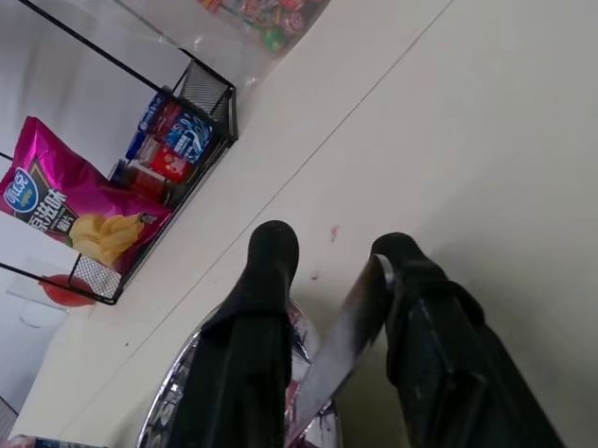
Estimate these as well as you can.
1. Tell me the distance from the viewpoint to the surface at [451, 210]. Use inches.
5.1 in
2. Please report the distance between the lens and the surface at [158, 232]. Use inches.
18.7 in
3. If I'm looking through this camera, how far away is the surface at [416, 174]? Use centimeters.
15.1 cm
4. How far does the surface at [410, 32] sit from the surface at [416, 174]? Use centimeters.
11.1 cm
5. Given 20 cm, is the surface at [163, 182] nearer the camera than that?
no
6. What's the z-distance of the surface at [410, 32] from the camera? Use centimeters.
21.3 cm
